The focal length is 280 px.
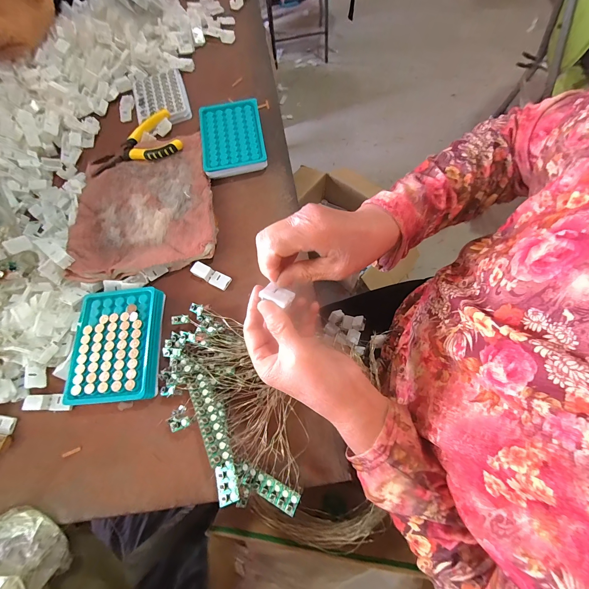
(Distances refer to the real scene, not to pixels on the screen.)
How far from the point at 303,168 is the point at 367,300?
82.7 cm

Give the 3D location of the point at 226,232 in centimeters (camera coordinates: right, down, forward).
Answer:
(-9.9, -9.0, 40.2)

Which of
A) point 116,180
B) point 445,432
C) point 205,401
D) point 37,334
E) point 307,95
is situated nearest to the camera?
point 445,432

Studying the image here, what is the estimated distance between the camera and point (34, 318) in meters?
0.340

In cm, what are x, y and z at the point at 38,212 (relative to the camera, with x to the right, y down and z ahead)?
(-40.7, -13.0, 44.1)

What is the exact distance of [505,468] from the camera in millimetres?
167

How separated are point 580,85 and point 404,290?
0.944 meters

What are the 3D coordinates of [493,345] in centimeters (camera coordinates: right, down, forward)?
(14.6, 3.8, 20.3)

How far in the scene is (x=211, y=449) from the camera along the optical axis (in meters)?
0.268

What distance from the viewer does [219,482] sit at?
269 mm

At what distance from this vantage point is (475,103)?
1.458 meters

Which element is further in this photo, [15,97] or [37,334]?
[15,97]

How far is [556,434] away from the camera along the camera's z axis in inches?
6.10

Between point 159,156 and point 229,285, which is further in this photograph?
point 159,156

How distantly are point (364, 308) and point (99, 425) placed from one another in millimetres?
457

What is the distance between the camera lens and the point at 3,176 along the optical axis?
1.432 feet

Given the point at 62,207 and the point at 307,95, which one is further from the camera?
the point at 307,95

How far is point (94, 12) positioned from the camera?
541 millimetres

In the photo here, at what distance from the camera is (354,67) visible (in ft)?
4.992

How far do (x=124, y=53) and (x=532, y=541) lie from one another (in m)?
0.823

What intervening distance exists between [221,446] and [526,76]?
1445mm

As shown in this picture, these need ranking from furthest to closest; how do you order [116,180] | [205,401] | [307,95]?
[307,95] → [116,180] → [205,401]

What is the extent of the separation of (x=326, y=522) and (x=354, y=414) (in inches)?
15.40
